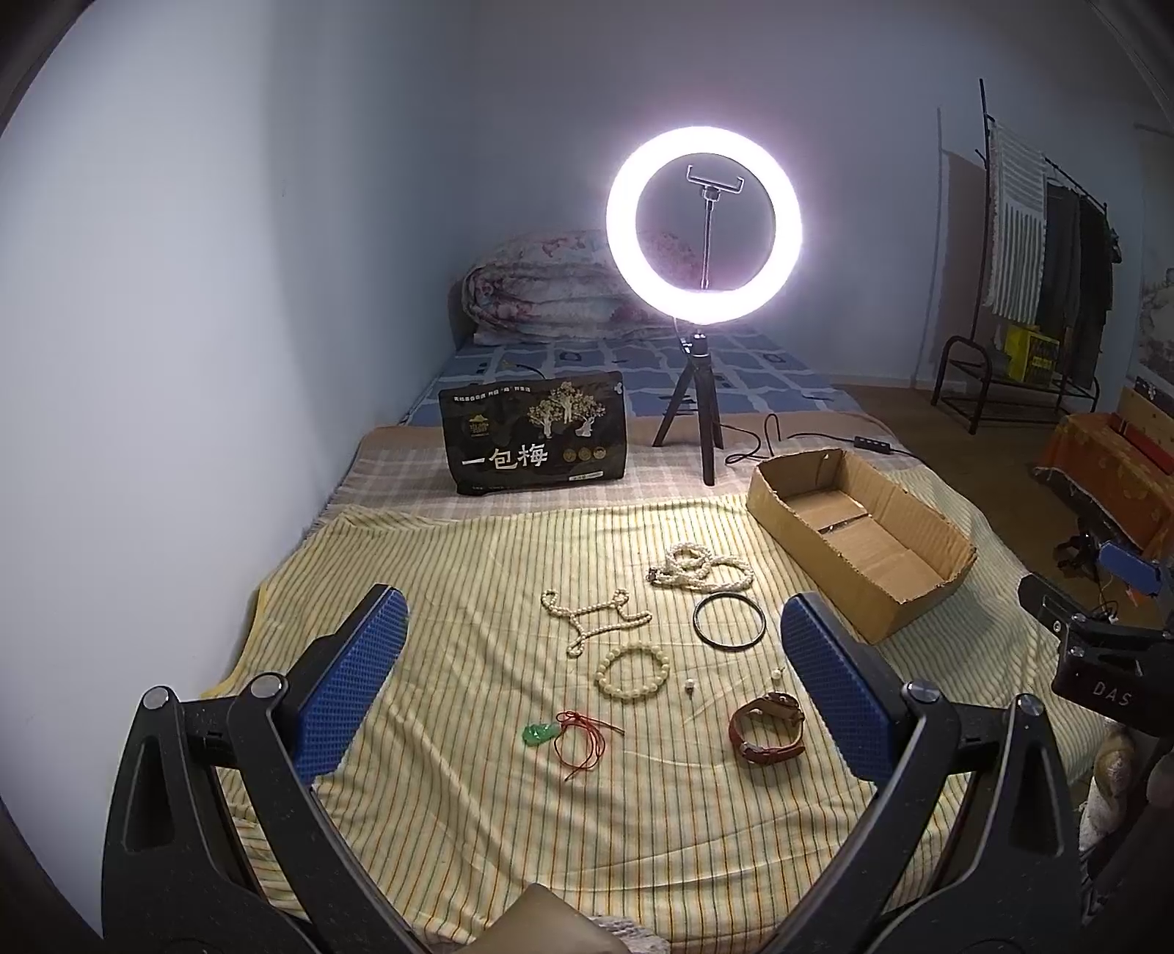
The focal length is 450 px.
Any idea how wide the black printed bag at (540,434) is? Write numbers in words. fifteen centimetres
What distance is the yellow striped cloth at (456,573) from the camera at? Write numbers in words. forty-six centimetres
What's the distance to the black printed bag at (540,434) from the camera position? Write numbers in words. fifty-eight centimetres
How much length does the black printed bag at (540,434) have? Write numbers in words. twenty-four centimetres
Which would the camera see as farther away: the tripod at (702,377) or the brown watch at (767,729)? the tripod
